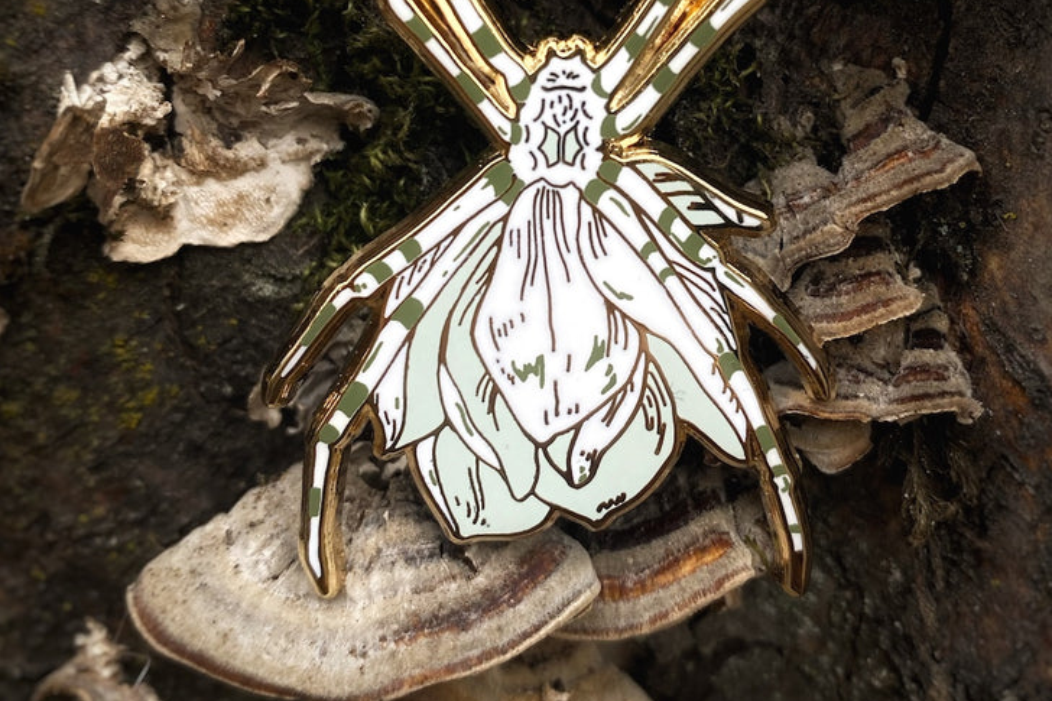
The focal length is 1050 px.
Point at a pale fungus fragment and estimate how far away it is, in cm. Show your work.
Position in the image: (376, 610)
Edges: (132, 601), (597, 588)
Apparent span = sqrt((597 - 132)**2 + (601 - 588)**2) = 465 px
True span ~ 2.9 cm
Depth = focal length * true span / apparent span = 1050 * 2.9 / 465 = 6.5 cm
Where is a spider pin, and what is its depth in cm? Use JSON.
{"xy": [554, 217], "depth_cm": 6.5}
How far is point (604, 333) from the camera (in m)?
0.066
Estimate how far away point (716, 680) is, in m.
0.089
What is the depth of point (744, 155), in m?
0.075
